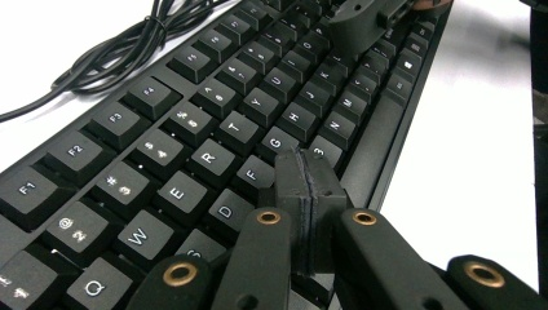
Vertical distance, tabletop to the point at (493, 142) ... 0.00 meters
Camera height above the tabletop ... 0.12 meters
